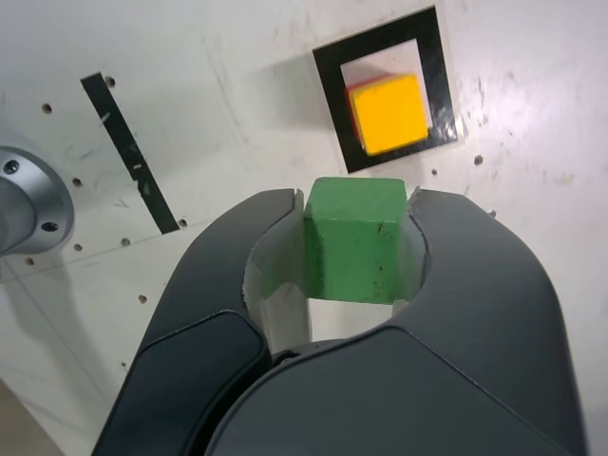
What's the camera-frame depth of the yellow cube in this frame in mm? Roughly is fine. About 252 millimetres.
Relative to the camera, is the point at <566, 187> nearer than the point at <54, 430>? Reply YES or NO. YES.
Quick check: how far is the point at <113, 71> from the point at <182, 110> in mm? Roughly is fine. About 63 millimetres.
